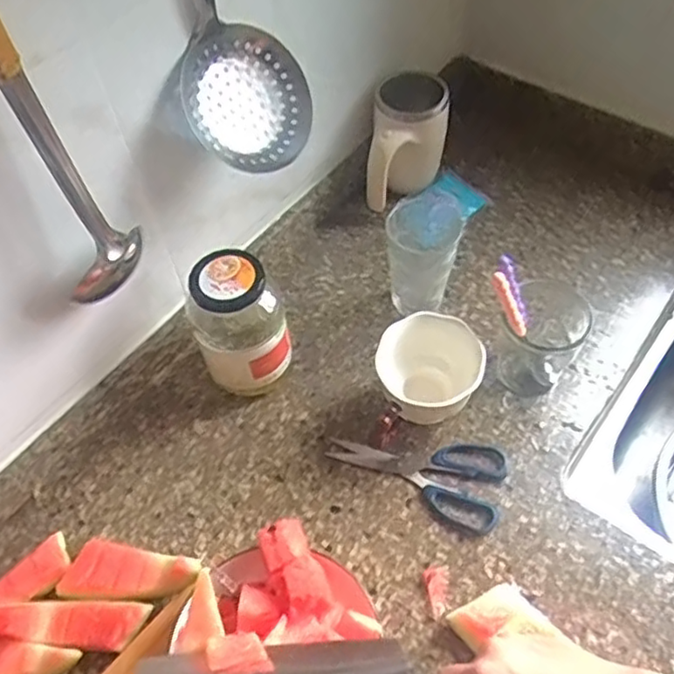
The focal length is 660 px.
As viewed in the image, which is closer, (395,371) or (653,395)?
(395,371)

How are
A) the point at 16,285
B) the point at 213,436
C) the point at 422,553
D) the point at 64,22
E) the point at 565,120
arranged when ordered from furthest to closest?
the point at 565,120 > the point at 213,436 > the point at 422,553 > the point at 16,285 > the point at 64,22

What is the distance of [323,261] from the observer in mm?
826

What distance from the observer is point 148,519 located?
2.144ft

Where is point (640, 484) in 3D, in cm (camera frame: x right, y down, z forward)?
(41.1, 19.9, 88.8)

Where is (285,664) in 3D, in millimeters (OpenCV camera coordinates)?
(-36, 233, 467)

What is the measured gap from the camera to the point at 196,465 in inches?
26.87

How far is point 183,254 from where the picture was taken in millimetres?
691

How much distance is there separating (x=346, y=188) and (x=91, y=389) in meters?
0.404

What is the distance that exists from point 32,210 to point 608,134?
27.73 inches

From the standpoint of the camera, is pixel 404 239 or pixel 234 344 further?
pixel 404 239

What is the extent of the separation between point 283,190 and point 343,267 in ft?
0.393

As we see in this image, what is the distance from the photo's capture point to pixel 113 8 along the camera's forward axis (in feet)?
1.599

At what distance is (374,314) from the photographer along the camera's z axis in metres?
0.773

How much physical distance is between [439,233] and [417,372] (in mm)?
153

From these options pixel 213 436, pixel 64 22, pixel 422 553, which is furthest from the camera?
pixel 213 436

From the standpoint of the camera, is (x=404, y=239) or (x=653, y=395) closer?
(x=404, y=239)

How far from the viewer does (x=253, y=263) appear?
619mm

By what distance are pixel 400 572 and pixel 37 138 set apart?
474mm

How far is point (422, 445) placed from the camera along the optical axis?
0.687m

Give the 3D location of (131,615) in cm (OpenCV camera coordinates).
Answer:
(-18.1, 24.5, 57.8)

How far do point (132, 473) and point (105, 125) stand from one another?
0.349 meters

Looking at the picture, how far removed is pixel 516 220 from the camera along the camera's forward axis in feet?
2.794
